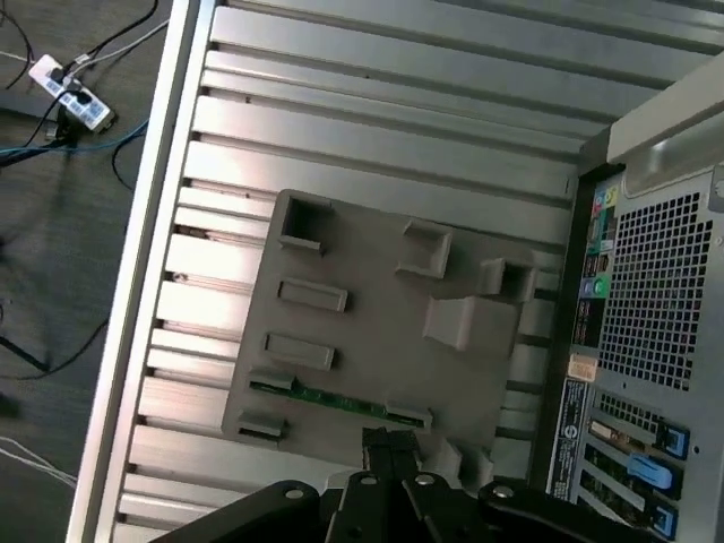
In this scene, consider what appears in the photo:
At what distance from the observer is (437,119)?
1.240 feet

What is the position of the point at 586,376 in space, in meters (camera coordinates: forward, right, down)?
(0.327, 0.166, 0.072)

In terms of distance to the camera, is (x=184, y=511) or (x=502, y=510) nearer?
(x=502, y=510)

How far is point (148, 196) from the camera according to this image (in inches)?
14.53

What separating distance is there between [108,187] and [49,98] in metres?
0.258

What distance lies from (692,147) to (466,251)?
0.535 ft

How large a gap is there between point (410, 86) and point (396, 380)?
0.812 ft

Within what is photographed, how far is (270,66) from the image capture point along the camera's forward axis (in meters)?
0.377

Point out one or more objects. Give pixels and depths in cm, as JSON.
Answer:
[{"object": "flat grey plastic fixture tray", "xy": [373, 328], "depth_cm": 36.3}]

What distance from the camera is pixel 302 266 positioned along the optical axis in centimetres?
36.4

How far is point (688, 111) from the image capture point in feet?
0.805

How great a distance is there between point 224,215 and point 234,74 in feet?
0.397

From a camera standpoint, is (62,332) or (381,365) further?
(62,332)

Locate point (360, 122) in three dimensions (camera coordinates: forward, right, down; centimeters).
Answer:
(37.9, 0.0, -13.2)

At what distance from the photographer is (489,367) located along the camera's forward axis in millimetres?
367

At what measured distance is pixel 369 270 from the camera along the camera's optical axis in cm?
36.5

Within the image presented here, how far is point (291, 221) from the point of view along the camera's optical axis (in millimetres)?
340

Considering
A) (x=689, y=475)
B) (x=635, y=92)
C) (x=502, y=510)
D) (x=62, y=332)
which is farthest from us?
(x=62, y=332)
